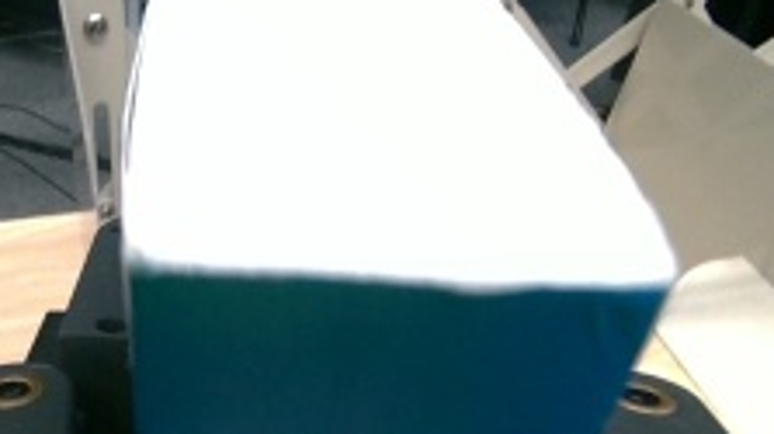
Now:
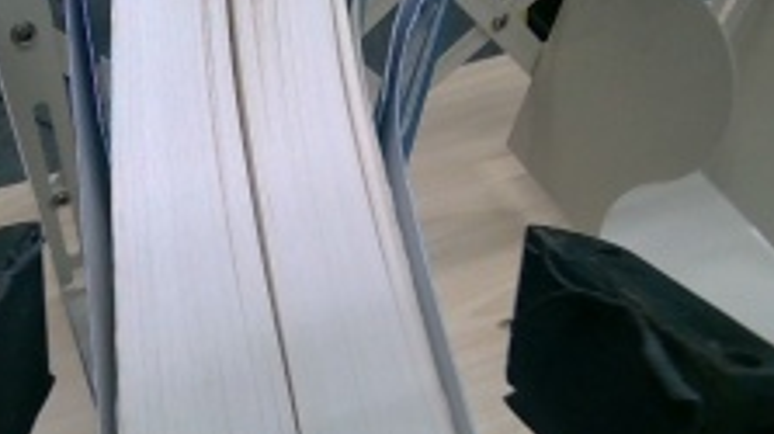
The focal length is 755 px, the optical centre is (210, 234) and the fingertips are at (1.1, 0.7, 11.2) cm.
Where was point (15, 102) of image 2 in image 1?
[75, 92]
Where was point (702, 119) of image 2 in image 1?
[773, 189]
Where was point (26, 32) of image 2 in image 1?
[99, 26]
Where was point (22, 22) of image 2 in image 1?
[97, 16]
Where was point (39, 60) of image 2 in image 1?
[109, 58]
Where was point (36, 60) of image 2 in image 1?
[106, 58]
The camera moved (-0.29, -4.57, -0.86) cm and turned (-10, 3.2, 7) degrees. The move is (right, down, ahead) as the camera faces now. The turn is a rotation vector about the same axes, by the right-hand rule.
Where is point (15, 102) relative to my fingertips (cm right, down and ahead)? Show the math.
In image 1: (75, 92)
Lens distortion: small
Without the rotation = (75, 92) rotated by (10, -3.2, -7) degrees = (-2, -31)
Disparity in y = -31 - 102 = -133 px
Pixels from centre = -31 - 234 = -265 px
Depth = (focal length * move down - pixels from centre * move ahead) / disparity = (755 * (-4.57) - (-265) * (-0.86)) / (-133) = (-3450.35 - 227.9) / (-133) = -3678.25 / (-133) = 27.7 cm
Right of the camera = (x - centre x) * depth / focal length = (15 - 210) * 27.7 / 755 = -7.2 cm
Down from the camera = (y - centre y) * depth / focal length = (102 - 234) * 27.7 / 755 = -4.8 cm
Offset = (right, down, depth) - fingertips = (-7.2, -4.8, 27.7) - (1.1, 0.7, 11.2) = (-8.3, -5.5, 16.5) cm
Between the fingers? no
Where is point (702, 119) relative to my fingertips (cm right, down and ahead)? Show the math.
In image 1: (773, 189)
Lens distortion: small
Without the rotation = (773, 189) rotated by (10, -3.2, -7) degrees = (710, -8)
Disparity in y = -8 - 119 = -127 px
Pixels from centre = -8 - 234 = -242 px
Depth = (focal length * move down - pixels from centre * move ahead) / disparity = (755 * (-4.57) - (-242) * (-0.86)) / (-127) = (-3450.35 - 208.12) / (-127) = -3658.47 / (-127) = 28.8 cm
Right of the camera ~ 19.0 cm
Down from the camera ~ -4.4 cm
Offset = (right, down, depth) - fingertips = (19.0, -4.4, 28.8) - (1.1, 0.7, 11.2) = (17.9, -5.1, 17.6) cm
Between the fingers? no
